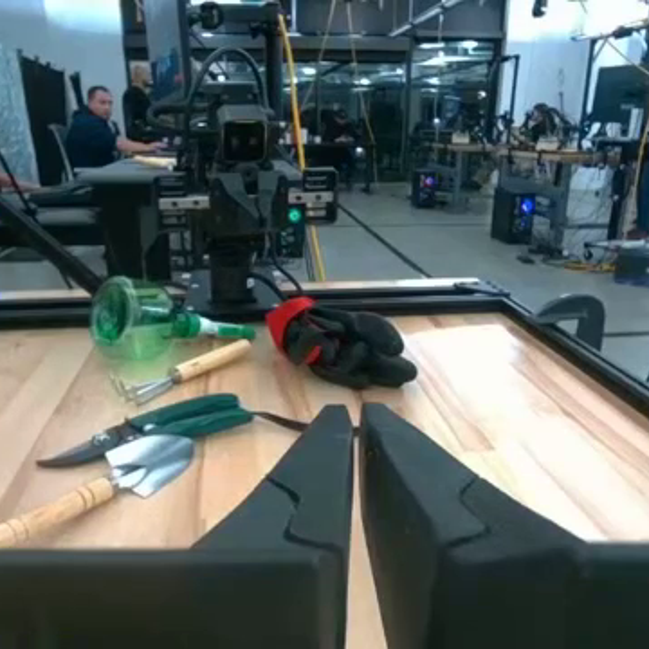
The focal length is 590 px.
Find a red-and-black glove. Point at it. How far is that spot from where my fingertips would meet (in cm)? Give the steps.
Where the fingertips would meet: pixel (356, 427), depth ≈ 10.9 cm
Red-and-black glove: pixel (338, 341), depth ≈ 58.3 cm
Ahead = object depth - fingertip depth = 58.3 - 10.9 = 47.4 cm
Right of the fingertips ≈ 2.8 cm
Down from the fingertips ≈ -0.5 cm
Total distance = √(ahead² + right² + down²) = √(47.4² + 2.8² + (-0.5)²) = 47.5 cm
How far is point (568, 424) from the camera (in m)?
0.505
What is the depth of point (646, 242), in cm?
456.3
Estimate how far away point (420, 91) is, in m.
6.089
